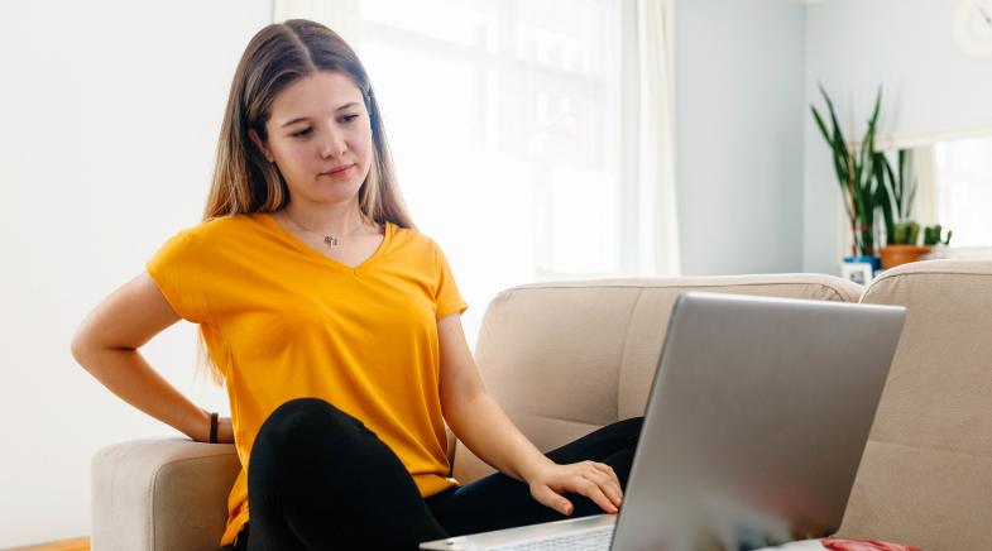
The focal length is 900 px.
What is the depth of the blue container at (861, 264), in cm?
472.7
